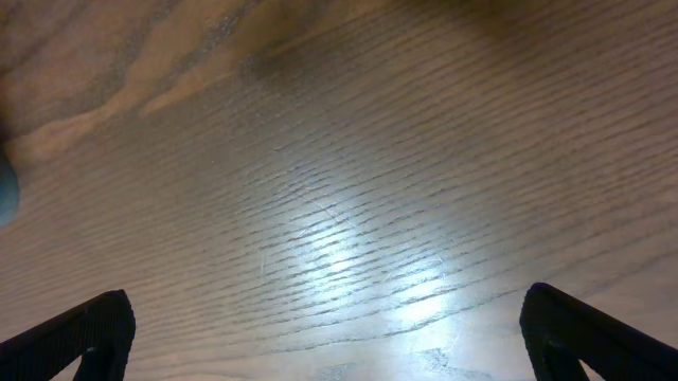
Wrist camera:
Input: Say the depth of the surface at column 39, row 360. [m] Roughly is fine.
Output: 0.06 metres
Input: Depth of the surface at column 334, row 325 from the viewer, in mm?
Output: 205 millimetres
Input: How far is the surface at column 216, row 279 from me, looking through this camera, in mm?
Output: 208 millimetres
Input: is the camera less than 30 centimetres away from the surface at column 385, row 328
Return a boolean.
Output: true
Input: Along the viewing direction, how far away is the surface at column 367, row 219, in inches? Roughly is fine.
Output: 7 inches
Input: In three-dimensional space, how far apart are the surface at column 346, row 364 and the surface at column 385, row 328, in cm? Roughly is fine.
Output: 4 centimetres
